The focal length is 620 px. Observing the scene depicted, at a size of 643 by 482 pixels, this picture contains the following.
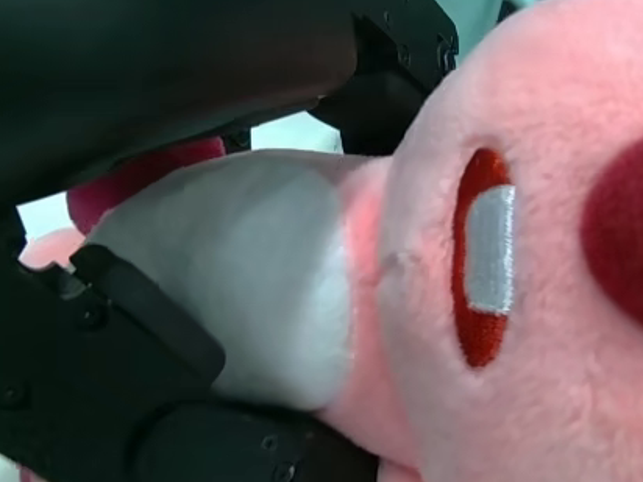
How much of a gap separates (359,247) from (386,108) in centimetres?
4.8

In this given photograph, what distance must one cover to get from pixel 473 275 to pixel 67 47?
0.049 meters

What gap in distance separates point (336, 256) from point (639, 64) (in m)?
0.045

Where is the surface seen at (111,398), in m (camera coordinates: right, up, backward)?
(-0.028, -0.021, -0.086)

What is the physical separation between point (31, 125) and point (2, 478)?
0.429 ft

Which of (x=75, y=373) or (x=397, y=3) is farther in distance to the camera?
(x=397, y=3)

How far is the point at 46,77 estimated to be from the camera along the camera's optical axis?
0.062 meters

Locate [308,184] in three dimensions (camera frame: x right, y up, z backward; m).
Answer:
(-0.002, 0.008, -0.094)

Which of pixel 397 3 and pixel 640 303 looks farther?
pixel 397 3

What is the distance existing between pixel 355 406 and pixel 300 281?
2.0 cm

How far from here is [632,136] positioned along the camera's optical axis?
61mm

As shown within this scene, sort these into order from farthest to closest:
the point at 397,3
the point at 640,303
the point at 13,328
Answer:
the point at 397,3 → the point at 13,328 → the point at 640,303

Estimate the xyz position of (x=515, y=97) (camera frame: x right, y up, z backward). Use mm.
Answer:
(22, 17, -70)

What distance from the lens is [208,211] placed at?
10.1 centimetres

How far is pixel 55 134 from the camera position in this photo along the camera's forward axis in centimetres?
6.6

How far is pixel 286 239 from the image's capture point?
9.1 centimetres

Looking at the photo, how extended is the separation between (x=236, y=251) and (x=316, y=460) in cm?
3.5

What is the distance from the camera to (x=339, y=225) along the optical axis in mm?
88

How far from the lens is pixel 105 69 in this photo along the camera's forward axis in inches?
2.56

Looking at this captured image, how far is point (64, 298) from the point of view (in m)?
0.083

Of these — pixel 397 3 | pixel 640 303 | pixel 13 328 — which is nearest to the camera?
pixel 640 303

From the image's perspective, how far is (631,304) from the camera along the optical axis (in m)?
0.059
